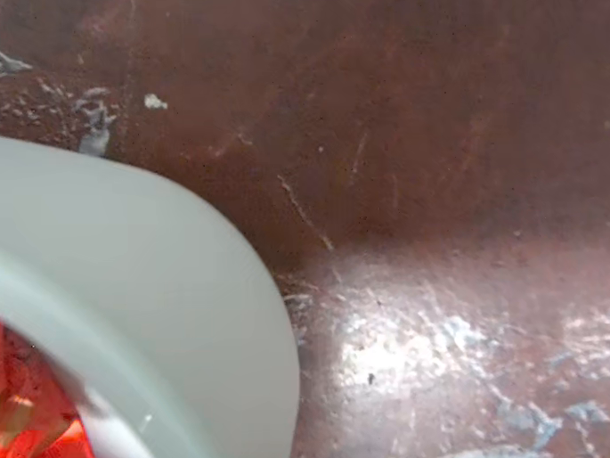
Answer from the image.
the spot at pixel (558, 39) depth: 4.8 inches
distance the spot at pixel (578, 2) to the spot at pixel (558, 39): 0.3 inches
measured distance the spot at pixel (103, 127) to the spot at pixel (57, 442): 2.7 inches
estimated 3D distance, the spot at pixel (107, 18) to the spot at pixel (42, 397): 3.3 inches
